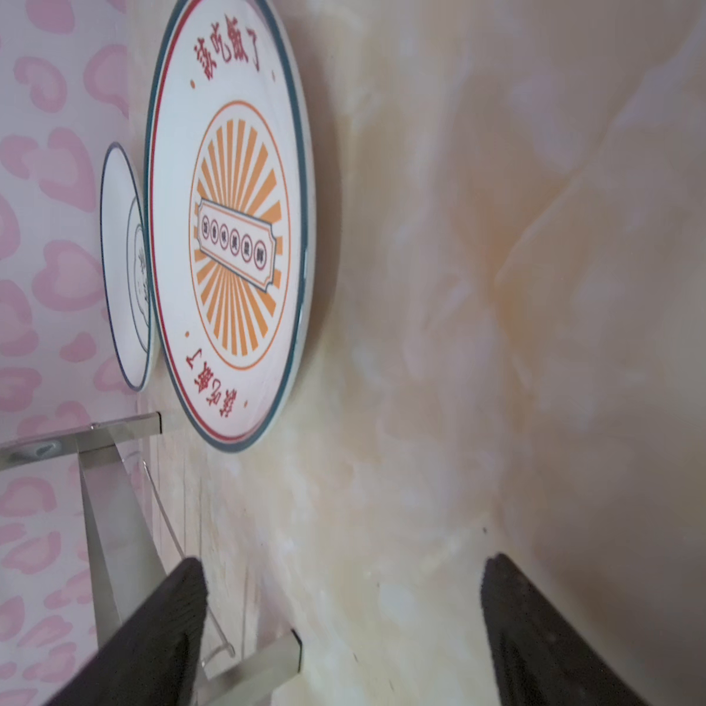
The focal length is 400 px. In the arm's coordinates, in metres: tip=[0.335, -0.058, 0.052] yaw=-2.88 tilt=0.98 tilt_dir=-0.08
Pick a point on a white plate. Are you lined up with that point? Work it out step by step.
White plate: pixel (126, 256)
Going straight down, the gripper lands at: (451, 517)
Error right in the picture ≈ -0.385 m
Error up in the picture ≈ 0.086 m
Picture right, in the arm's axes = (cos(yaw), sin(yaw)) = (cos(-2.88), sin(-2.88)) = (-0.966, -0.259)
Picture up, in the arm's axes = (-sin(yaw), cos(yaw)) = (0.259, -0.966)
Move = error right · picture right + error up · picture up = -0.385 · (-0.966, -0.259) + 0.086 · (0.259, -0.966) = (0.394, 0.017) m
Goal = tip + move = (0.335, -0.058) + (0.394, 0.017) = (0.729, -0.041) m
Length of the move = √(0.394² + 0.017²) = 0.394 m
Lined up (within 0.02 m)? 0.394 ≥ 0.02, so no
